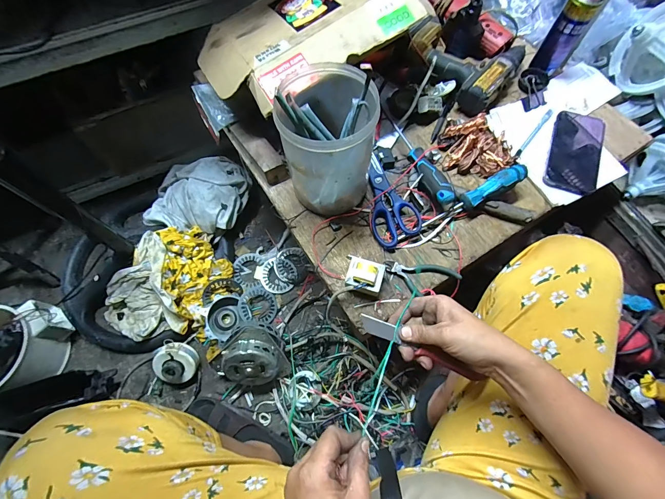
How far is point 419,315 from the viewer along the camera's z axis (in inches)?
15.05

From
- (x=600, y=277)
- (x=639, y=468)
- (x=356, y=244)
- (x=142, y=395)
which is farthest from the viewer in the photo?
(x=142, y=395)

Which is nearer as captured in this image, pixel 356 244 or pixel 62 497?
pixel 62 497

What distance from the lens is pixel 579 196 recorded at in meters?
0.53

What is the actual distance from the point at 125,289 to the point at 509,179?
2.715ft

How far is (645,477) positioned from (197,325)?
0.76m

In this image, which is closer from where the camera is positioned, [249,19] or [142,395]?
[249,19]

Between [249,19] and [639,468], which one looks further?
[249,19]

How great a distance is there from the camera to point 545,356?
0.39 metres

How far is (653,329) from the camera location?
601mm

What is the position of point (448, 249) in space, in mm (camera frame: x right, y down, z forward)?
(185, 0, 513)

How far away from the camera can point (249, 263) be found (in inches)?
34.03

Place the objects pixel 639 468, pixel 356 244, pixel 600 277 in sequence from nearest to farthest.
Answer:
pixel 639 468, pixel 600 277, pixel 356 244

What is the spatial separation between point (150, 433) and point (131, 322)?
1.631 ft

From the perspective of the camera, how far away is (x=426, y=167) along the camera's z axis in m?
0.51

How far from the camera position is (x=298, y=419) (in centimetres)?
70.0

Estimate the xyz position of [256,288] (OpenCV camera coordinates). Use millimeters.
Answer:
(-193, 99, 822)

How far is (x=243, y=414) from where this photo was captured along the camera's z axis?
2.331ft

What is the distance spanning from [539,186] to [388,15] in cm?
37.6

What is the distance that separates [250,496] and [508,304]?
15.67 inches

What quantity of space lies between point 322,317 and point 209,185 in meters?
0.43

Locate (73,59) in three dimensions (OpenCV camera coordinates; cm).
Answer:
(-49.3, -36.1, 61.2)

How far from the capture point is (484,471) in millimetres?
394
